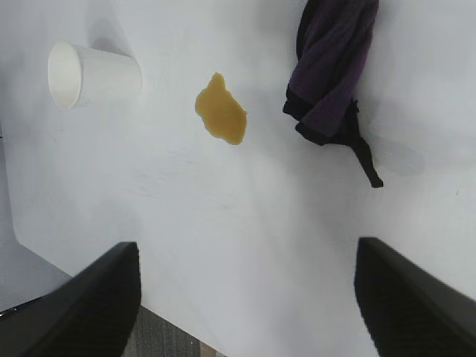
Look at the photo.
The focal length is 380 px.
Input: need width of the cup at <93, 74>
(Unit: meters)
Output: 0.057 meters
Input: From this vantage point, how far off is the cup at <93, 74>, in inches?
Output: 15.3 inches
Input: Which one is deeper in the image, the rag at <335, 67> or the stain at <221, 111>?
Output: The stain
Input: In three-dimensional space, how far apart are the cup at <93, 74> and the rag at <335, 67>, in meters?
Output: 0.250 meters
